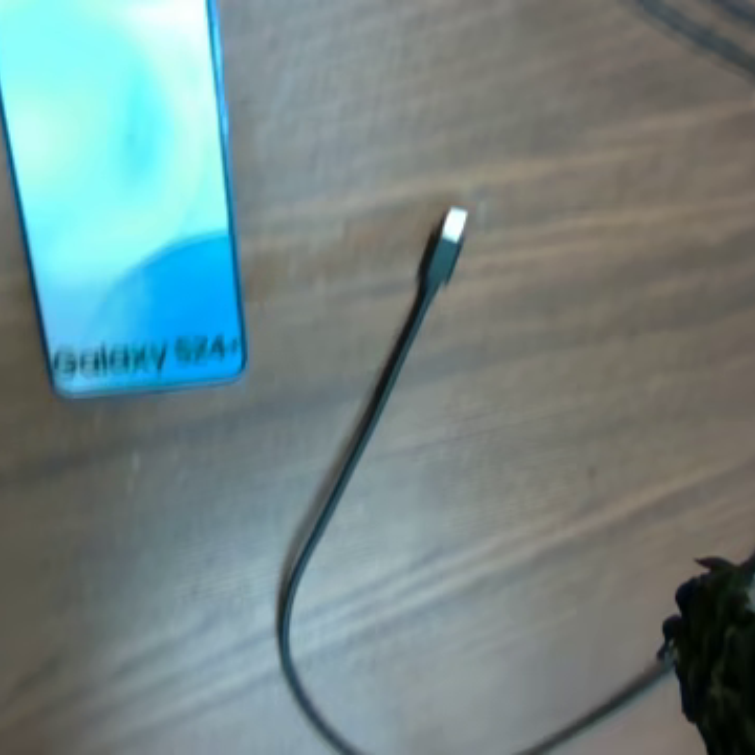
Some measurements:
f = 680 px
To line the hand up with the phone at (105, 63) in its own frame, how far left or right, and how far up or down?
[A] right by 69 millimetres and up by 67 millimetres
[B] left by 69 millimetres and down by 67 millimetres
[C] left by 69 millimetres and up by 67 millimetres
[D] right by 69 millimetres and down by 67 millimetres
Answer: [C]
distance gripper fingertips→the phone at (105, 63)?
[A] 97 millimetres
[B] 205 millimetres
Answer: [B]
